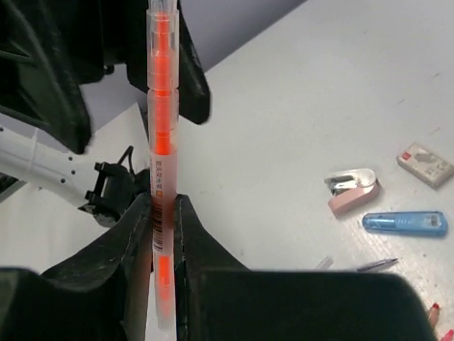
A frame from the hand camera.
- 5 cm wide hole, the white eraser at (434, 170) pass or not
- yes
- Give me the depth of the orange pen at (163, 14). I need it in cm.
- 11.2 cm
